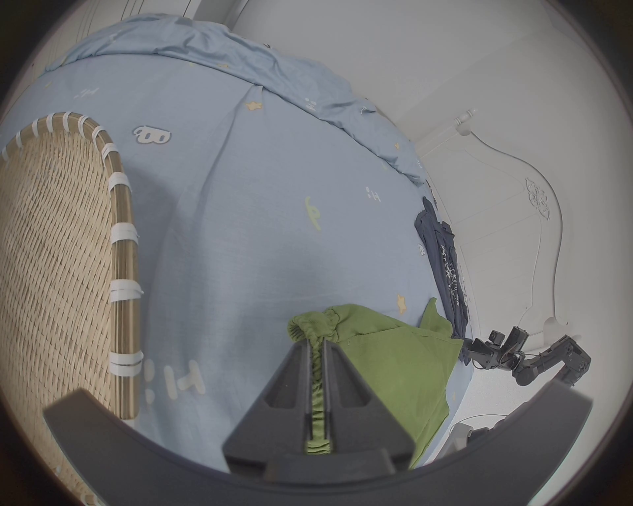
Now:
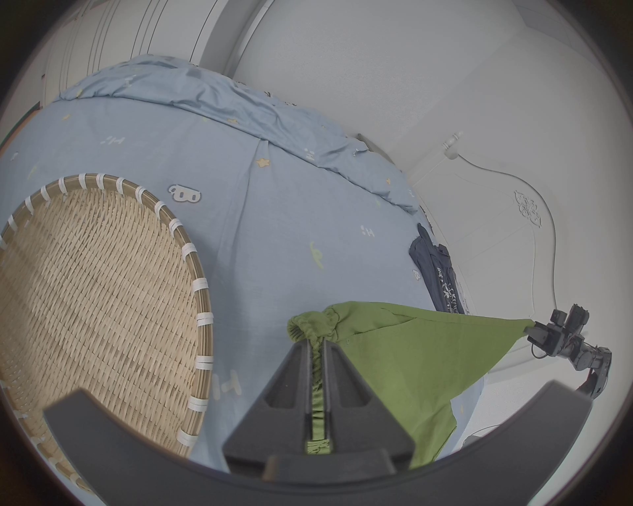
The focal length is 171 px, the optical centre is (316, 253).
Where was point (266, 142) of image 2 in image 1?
[260, 88]
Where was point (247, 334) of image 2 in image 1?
[213, 312]
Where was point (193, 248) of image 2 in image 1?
[122, 179]
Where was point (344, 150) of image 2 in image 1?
[351, 106]
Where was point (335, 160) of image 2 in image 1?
[340, 114]
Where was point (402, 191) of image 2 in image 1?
[410, 160]
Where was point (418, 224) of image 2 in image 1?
[424, 198]
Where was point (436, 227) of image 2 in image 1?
[441, 203]
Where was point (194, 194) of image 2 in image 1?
[163, 134]
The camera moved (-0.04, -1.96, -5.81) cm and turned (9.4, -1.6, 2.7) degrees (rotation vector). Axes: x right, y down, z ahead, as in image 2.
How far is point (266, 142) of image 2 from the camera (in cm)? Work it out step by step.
Same point in image 1: (260, 88)
Lens distortion: too large to triangulate
Estimated depth ≈ 39.5 cm
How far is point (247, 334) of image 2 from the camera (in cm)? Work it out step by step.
Same point in image 1: (213, 312)
Lens distortion: too large to triangulate
Estimated depth ≈ 17.2 cm
